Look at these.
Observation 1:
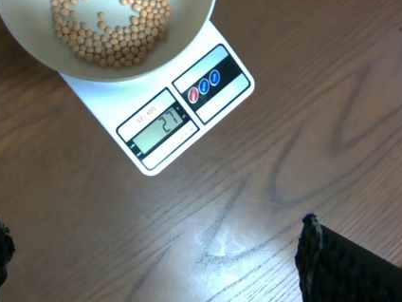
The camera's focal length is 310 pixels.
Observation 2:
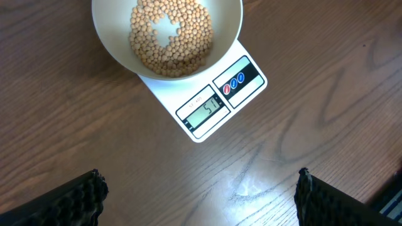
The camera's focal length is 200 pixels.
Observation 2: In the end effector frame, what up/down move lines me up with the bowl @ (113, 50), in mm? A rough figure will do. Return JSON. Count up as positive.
{"up_mm": 35}
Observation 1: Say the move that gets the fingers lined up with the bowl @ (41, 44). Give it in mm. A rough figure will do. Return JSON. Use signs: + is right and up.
{"right_mm": -93, "up_mm": 26}
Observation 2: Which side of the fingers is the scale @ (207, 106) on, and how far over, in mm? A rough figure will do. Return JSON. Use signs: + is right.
{"right_mm": 8}
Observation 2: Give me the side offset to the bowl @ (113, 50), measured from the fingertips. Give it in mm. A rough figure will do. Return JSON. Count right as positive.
{"right_mm": -99}
